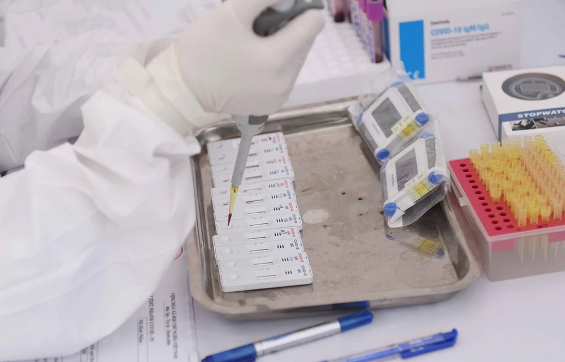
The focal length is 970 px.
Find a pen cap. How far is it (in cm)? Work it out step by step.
Position in the image: (433, 346)
Opposite edges: (402, 357), (456, 336)
Span in the image = sqrt((456 - 402)^2 + (357 - 336)^2) = 58 px
Real span ≈ 4.1 cm
Depth = focal length * real span / span in the image = 970 * 4.1 / 58 = 68.6 cm
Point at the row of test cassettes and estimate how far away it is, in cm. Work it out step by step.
Position in the image: (257, 217)
Opposite edges: (253, 138), (265, 288)
Span in the image = sqrt((265 - 253)^2 + (288 - 138)^2) = 150 px
Real span ≈ 12.0 cm
Depth = focal length * real span / span in the image = 970 * 12.0 / 150 = 77.6 cm
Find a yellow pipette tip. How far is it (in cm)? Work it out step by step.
Position in the image: (232, 201)
Opposite edges: (228, 225), (234, 187)
Span in the image = sqrt((234 - 228)^2 + (225 - 187)^2) = 38 px
Real span ≈ 3.1 cm
Depth = focal length * real span / span in the image = 970 * 3.1 / 38 = 79.1 cm
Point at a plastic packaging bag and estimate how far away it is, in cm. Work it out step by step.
Position in the image: (414, 177)
Opposite edges: (394, 226), (437, 121)
Span in the image = sqrt((437 - 394)^2 + (226 - 121)^2) = 113 px
Real span ≈ 9.0 cm
Depth = focal length * real span / span in the image = 970 * 9.0 / 113 = 77.3 cm
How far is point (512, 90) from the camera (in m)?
0.86
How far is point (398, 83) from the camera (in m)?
0.86
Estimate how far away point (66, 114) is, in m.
0.84
